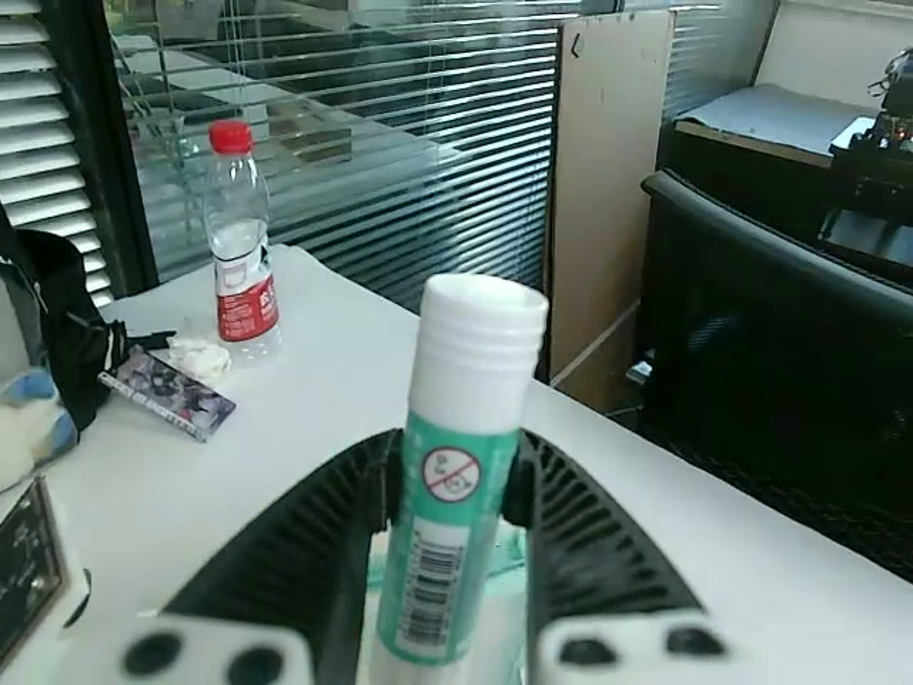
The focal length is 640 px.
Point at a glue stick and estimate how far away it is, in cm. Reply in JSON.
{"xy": [482, 321], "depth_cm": 11.5}
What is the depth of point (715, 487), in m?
0.53
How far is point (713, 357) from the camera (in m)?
0.66
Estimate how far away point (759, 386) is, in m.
0.64
